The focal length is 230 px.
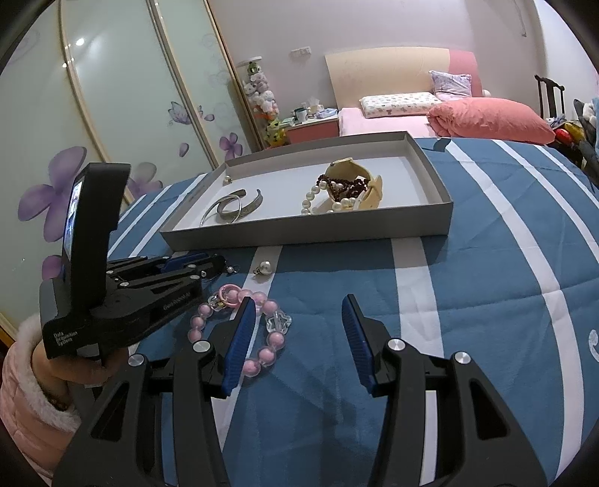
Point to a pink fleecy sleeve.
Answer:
(23, 393)

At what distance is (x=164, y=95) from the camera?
1.04 meters

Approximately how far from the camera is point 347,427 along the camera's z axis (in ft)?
0.32

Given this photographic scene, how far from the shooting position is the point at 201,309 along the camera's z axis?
0.18 metres

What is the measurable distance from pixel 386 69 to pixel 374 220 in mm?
2085

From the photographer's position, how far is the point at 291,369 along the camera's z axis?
13.3cm

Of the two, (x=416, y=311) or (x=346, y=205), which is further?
(x=346, y=205)

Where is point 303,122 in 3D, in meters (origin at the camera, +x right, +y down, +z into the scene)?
(0.038, -1.022, 1.773)

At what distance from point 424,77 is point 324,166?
2015 millimetres

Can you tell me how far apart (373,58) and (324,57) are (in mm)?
441

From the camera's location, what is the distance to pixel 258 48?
5.106 feet

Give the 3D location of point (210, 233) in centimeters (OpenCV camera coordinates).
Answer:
(-9.5, -1.0, 23.3)

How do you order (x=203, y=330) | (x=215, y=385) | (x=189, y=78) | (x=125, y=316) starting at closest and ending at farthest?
1. (x=215, y=385)
2. (x=125, y=316)
3. (x=203, y=330)
4. (x=189, y=78)

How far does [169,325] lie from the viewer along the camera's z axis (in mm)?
186

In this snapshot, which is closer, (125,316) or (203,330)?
(125,316)

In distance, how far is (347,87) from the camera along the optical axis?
65.74 inches

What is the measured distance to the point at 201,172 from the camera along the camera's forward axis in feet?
4.74

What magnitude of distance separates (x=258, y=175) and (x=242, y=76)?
199.1 cm
